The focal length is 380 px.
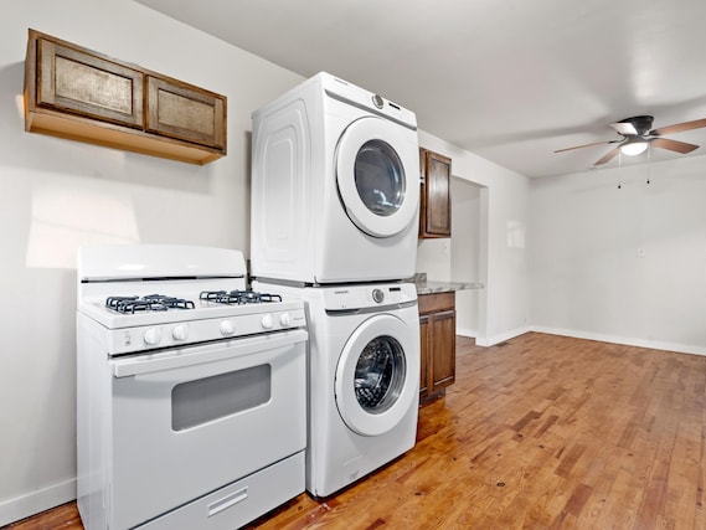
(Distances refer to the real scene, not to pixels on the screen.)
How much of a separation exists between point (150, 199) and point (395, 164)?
4.39 ft

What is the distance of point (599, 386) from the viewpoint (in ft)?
11.3

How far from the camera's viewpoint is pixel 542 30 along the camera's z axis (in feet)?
7.07

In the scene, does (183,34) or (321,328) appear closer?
(321,328)

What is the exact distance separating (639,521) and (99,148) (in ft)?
9.98

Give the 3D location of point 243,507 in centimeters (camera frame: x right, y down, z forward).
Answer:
(-45, 99, 157)

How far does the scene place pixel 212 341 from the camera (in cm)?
144

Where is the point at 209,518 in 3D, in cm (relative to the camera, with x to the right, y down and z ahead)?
(-55, 97, 146)

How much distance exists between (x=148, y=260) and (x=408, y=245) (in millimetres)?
1370

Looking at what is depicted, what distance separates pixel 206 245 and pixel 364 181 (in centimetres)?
101

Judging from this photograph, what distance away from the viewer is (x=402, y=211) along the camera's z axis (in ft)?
6.87

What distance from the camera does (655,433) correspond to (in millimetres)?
2514

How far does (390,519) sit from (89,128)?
216 centimetres

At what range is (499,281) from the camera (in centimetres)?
521

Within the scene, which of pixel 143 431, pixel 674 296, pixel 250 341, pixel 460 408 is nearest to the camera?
pixel 143 431

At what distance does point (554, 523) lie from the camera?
1650mm

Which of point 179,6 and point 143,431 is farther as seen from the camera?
point 179,6

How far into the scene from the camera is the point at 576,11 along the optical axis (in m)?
1.98

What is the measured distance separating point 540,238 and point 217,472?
582 cm

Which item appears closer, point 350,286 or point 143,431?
point 143,431

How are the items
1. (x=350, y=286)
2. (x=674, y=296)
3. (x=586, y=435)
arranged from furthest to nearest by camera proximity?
1. (x=674, y=296)
2. (x=586, y=435)
3. (x=350, y=286)

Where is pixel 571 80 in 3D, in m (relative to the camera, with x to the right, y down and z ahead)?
(1.58, -1.34, 2.74)

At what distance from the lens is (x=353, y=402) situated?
6.08ft
